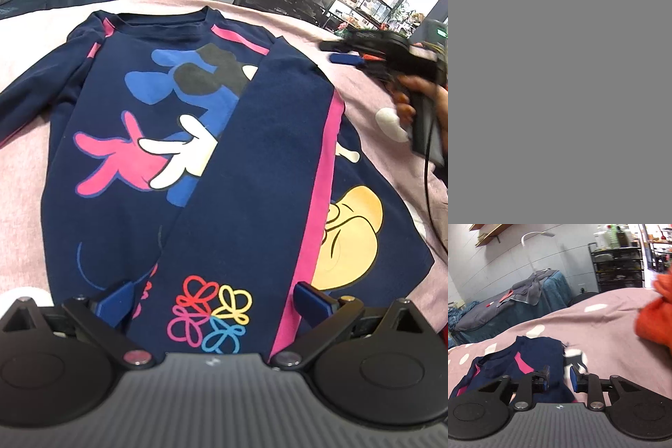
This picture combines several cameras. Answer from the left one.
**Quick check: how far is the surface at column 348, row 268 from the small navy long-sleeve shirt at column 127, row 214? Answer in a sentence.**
A string stretched from the surface at column 348, row 268 to the small navy long-sleeve shirt at column 127, row 214 would measure 6.9 in.

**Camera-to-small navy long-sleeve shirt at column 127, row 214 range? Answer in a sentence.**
The small navy long-sleeve shirt at column 127, row 214 lies at roughly 6.4 in from the camera.

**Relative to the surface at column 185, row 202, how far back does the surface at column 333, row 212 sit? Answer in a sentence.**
The front-to-back separation from the surface at column 185, row 202 back to the surface at column 333, row 212 is 1.1 in.

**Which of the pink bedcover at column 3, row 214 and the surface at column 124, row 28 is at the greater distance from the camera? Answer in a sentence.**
Checking the pink bedcover at column 3, row 214 against the surface at column 124, row 28, the farther from the camera turns out to be the surface at column 124, row 28.

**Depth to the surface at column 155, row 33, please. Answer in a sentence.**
The surface at column 155, row 33 appears at a camera distance of 11.1 in.

